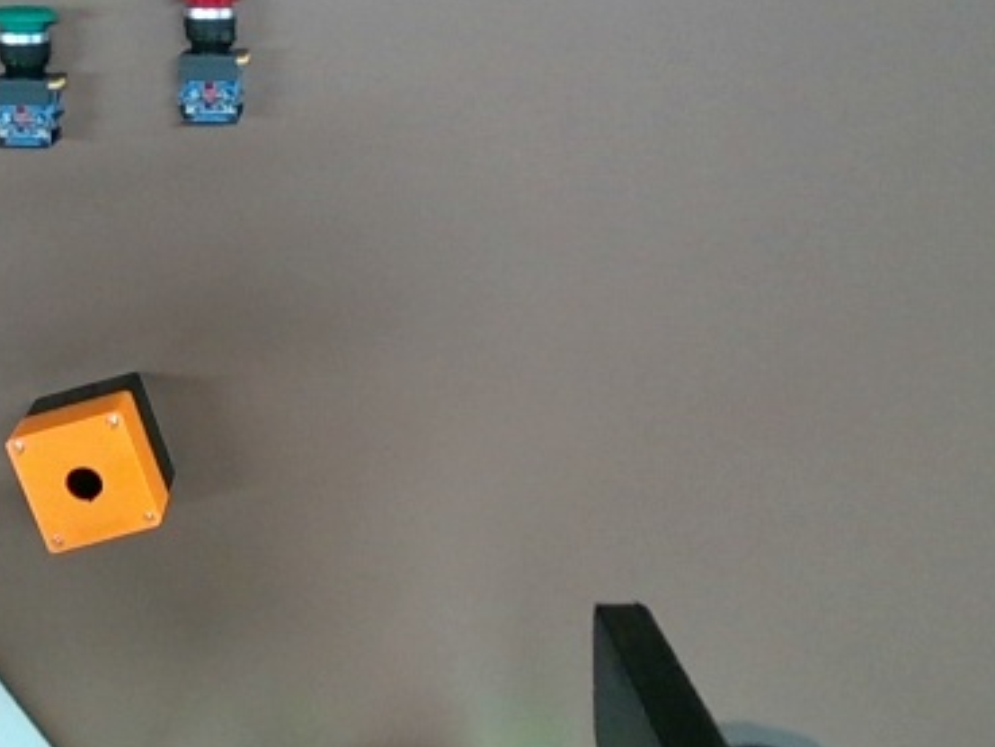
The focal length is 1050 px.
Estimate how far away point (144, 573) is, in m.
0.703
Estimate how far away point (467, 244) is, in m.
0.648
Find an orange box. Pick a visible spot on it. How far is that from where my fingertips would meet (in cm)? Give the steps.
Where the fingertips would meet: pixel (288, 627), depth ≈ 16.4 cm
Orange box: pixel (90, 457), depth ≈ 61.3 cm
Forward = object depth - fingertip depth = 61.3 - 16.4 = 44.9 cm
Right of the fingertips ≈ -14.6 cm
Down from the fingertips ≈ 6.4 cm
Distance = sqrt(forward^2 + right^2 + down^2) = sqrt(44.9^2 + (-14.6)^2 + 6.4^2) = 47.6 cm
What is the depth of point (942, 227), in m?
0.651
